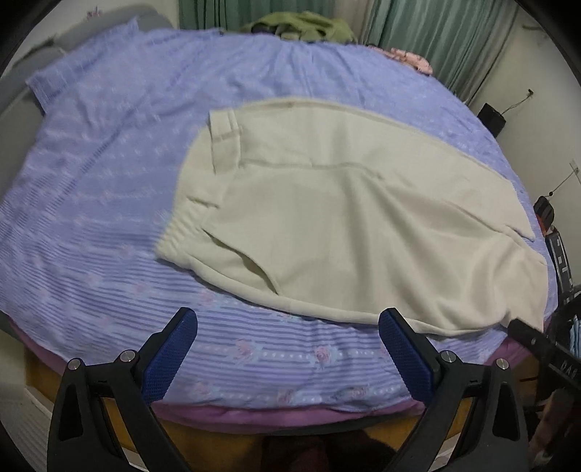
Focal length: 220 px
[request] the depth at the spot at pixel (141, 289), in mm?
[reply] approx. 219mm
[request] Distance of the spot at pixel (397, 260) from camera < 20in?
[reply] yes
